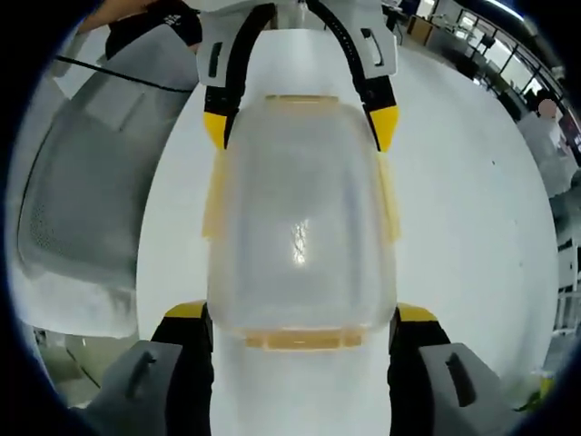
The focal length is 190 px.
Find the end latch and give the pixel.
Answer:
(304, 340)

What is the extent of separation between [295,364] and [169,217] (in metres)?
0.199

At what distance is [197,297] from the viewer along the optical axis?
15.7cm

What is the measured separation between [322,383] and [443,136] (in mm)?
380

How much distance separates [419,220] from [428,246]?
3.1cm

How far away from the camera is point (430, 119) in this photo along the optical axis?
23.8 centimetres

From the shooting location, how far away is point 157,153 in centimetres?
22.1

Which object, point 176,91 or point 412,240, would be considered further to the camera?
point 176,91

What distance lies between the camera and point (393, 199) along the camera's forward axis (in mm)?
189

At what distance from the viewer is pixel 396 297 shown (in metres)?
0.152

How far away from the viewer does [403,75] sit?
0.929 ft

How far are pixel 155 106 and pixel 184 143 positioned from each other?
0.364ft

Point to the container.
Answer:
[300, 236]

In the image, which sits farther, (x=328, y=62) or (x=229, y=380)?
(x=328, y=62)

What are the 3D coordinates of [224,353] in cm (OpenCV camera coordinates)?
(-6.8, 12.5, 14.1)

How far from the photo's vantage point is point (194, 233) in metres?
0.175

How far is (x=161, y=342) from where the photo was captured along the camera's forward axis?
54 millimetres

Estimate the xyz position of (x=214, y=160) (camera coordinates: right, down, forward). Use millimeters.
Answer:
(-95, -71, 201)

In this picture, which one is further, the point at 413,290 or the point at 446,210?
the point at 446,210
